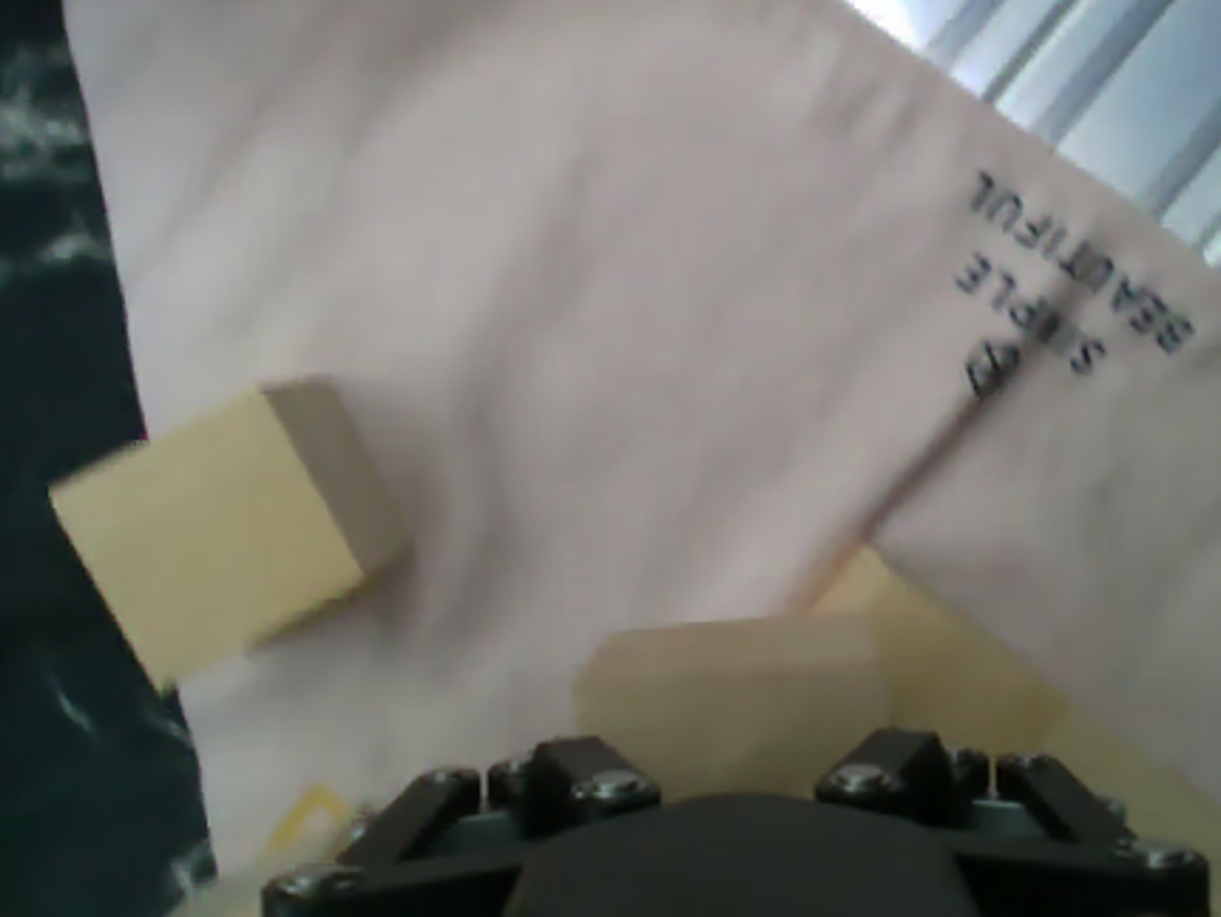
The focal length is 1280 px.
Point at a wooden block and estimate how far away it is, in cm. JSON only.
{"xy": [231, 520], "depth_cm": 33.2}
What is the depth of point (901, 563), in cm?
39.9
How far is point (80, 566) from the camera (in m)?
0.39
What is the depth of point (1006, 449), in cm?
40.0
